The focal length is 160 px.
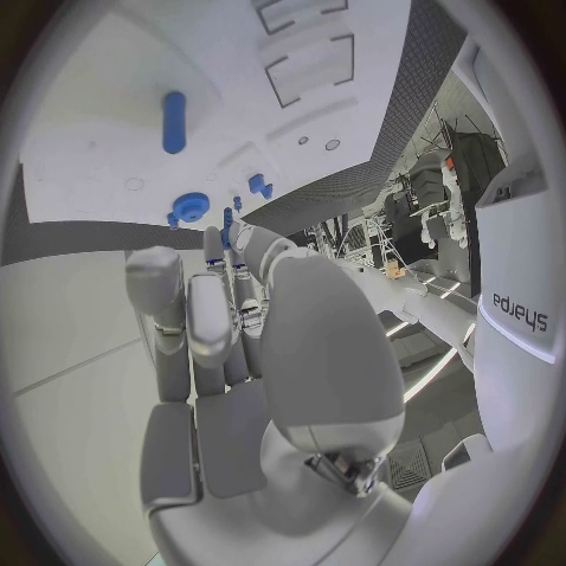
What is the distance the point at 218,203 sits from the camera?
26.5 cm

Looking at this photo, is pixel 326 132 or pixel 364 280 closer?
pixel 326 132

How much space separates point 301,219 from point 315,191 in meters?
0.19

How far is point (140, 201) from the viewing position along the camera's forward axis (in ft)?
0.53

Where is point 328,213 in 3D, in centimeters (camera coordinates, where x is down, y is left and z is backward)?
(-20.3, -16.8, -55.3)

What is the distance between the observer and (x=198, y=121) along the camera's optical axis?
10.5 centimetres

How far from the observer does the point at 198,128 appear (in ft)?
0.37

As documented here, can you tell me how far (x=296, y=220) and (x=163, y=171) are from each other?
446 mm

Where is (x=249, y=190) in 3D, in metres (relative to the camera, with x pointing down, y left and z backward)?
(-0.131, 0.059, -0.259)

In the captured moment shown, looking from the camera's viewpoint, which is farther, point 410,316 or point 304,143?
point 410,316

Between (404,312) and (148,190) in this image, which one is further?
(404,312)

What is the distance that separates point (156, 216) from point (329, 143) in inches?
11.50

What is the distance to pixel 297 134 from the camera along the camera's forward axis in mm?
161

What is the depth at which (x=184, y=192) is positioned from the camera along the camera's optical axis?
19.5 centimetres

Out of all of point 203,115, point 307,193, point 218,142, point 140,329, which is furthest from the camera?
point 140,329

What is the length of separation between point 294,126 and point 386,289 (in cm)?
41.5

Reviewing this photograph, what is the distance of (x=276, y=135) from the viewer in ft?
0.52

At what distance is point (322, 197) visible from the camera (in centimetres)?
39.7

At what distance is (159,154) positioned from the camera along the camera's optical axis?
0.379 feet

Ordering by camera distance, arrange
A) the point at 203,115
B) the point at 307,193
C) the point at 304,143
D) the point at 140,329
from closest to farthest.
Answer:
the point at 203,115 → the point at 304,143 → the point at 307,193 → the point at 140,329

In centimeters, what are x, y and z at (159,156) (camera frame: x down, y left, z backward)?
(-10.8, 13.1, -11.8)

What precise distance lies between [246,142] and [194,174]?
7.7 cm

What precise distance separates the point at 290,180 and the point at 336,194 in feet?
0.65
